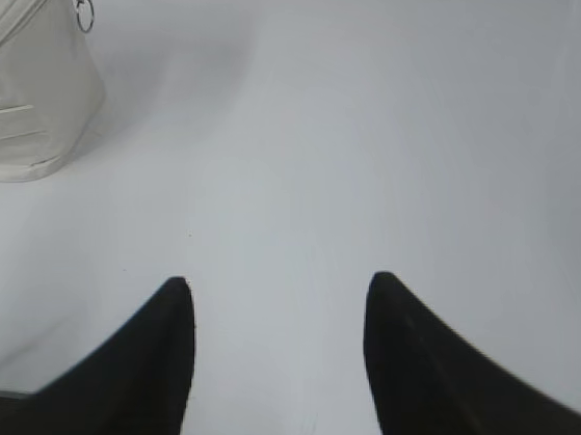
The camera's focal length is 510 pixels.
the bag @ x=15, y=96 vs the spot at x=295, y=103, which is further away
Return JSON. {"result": "spot at x=295, y=103"}
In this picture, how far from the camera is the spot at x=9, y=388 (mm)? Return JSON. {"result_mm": 332}
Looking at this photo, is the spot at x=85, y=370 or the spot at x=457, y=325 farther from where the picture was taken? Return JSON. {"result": "spot at x=457, y=325"}
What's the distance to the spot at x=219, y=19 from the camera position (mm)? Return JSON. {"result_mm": 547}
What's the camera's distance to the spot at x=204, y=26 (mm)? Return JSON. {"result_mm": 539}
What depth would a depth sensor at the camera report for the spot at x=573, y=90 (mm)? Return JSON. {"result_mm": 478}
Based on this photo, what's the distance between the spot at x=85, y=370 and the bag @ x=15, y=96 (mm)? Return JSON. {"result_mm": 338}
